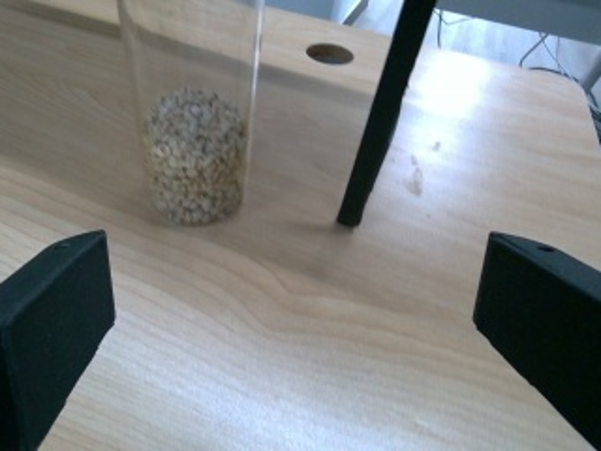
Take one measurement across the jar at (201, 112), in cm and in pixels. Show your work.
True size ≈ 5.9 cm
Opposite edges: (136, 112), (252, 112)
Apparent size = 252 - 136 = 116 px
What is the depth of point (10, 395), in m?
0.06
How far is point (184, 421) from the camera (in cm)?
17.4
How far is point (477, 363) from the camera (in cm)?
20.2
